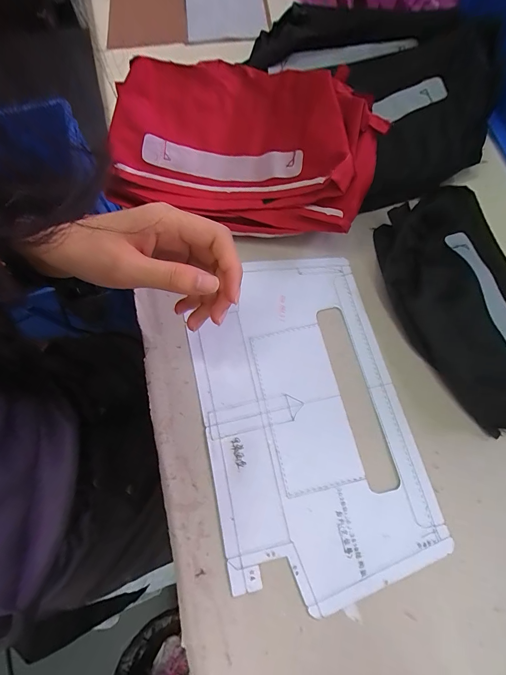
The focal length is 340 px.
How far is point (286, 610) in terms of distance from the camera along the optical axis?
249 millimetres

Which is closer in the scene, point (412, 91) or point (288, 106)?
point (288, 106)

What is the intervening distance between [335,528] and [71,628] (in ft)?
1.131

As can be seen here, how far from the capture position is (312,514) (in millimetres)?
267

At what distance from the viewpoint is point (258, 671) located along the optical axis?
0.777ft

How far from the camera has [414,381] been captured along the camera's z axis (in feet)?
0.979

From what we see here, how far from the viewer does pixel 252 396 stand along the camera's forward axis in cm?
29.9

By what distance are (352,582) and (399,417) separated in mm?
131

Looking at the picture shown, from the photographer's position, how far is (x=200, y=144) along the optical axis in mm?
333

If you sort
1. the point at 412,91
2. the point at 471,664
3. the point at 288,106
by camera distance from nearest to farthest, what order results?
the point at 471,664 → the point at 288,106 → the point at 412,91

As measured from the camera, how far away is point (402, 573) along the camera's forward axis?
0.253 m

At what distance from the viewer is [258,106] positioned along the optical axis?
12.57 inches

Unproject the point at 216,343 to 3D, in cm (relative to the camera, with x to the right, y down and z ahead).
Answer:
(-3.4, 0.5, 31.6)

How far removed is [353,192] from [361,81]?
0.471ft

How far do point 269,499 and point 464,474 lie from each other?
0.162 m

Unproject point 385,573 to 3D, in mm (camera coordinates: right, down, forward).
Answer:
(99, 178, 253)

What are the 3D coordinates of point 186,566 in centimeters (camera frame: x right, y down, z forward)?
(-5.1, 17.5, 25.8)

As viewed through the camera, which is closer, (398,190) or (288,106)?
(288,106)

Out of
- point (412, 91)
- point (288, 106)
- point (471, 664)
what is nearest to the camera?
point (471, 664)

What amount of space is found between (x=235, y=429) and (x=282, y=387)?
0.055m

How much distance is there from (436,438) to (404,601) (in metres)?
0.123

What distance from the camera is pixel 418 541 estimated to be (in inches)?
10.22
